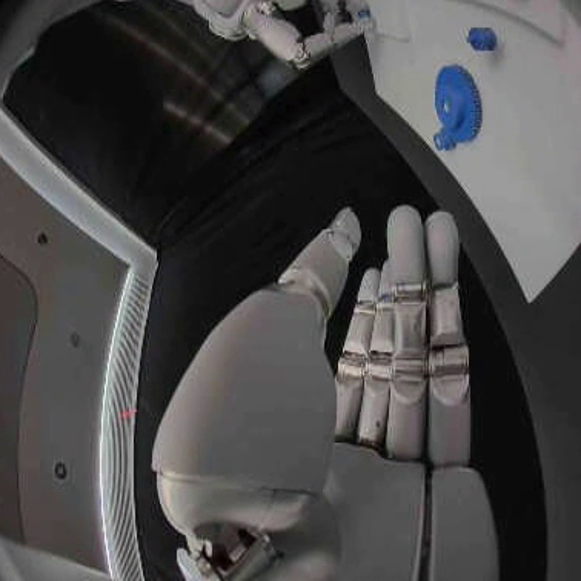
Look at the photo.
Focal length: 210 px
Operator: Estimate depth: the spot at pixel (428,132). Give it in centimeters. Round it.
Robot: roughly 21cm
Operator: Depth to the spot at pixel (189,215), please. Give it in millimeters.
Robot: roughly 1634mm
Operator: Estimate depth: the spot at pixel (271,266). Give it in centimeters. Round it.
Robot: roughly 97cm
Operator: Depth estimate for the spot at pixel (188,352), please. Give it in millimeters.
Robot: roughly 1108mm
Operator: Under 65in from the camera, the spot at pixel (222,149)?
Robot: yes
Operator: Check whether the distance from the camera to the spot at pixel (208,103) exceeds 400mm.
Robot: yes
